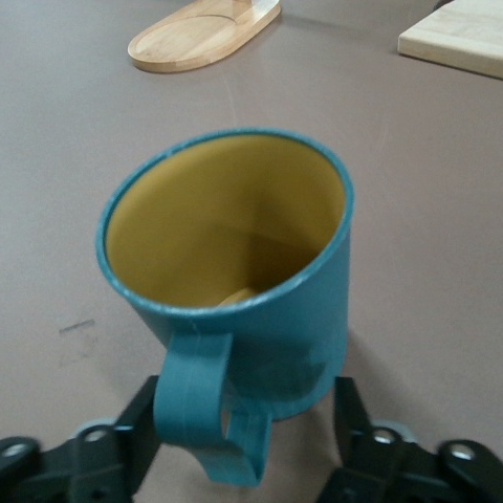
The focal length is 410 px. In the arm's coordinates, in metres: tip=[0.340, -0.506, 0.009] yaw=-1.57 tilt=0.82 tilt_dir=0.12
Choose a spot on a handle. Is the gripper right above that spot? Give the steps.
Handle: pixel (190, 388)
Going straight down, the gripper lands at: (250, 409)
Gap right in the picture ≈ -0.002 m
Gap up in the picture ≈ -0.019 m (measured in the arm's xy plane; from this camera angle, the point appears above the landing spot)
Picture right, in the arm's axes = (cos(yaw), sin(yaw)) = (cos(-1.57), sin(-1.57)) = (0.001, -1.000)
Picture up, in the arm's axes = (-sin(yaw), cos(yaw)) = (1.000, 0.001)
Move = gap right × picture right + gap up × picture up = -0.002 × (0.001, -1.000) + (-0.019) × (1.000, 0.001) = (-0.019, 0.002) m
New position = tip + move = (0.340, -0.506) + (-0.019, 0.002) = (0.321, -0.504) m
Length of the move = √((-0.019)² + 0.002²) = 0.019 m
Lined up (within 0.02 m)? 0.019 < 0.02, so yes
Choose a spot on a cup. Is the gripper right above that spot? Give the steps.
Cup: pixel (222, 241)
Going straight down, the gripper lands at: (250, 409)
Gap right in the picture ≈ -0.010 m
Gap up in the picture ≈ 0.072 m
Picture right, in the arm's axes = (cos(yaw), sin(yaw)) = (cos(-1.57), sin(-1.57)) = (0.001, -1.000)
Picture up, in the arm's axes = (-sin(yaw), cos(yaw)) = (1.000, 0.001)
Move = gap right × picture right + gap up × picture up = -0.010 × (0.001, -1.000) + 0.072 × (1.000, 0.001) = (0.072, 0.010) m
New position = tip + move = (0.340, -0.506) + (0.072, 0.010) = (0.412, -0.496) m
Length of the move = √(0.072² + 0.010²) = 0.073 m
Lined up (within 0.02 m)? 0.073 ≥ 0.02, so no
